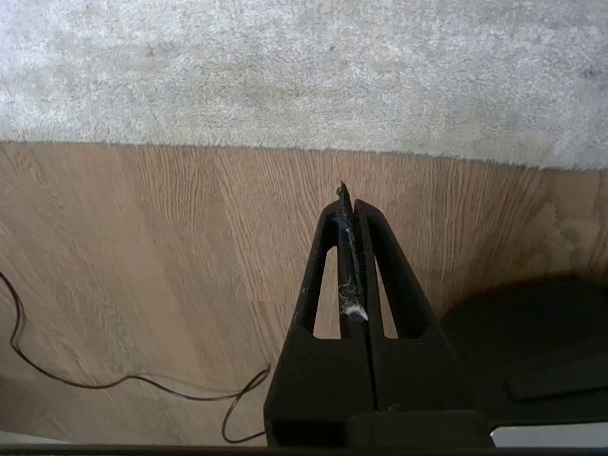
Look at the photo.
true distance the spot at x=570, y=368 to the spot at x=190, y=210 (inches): 17.2
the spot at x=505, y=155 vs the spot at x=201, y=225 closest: spot at x=505, y=155
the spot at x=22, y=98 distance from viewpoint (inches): 18.3
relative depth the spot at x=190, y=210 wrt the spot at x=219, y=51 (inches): 4.9
